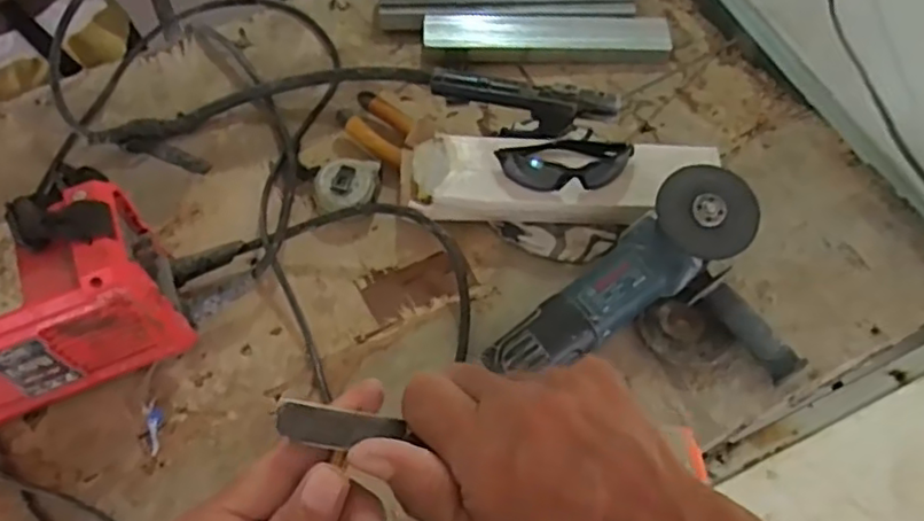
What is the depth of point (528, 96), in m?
0.765
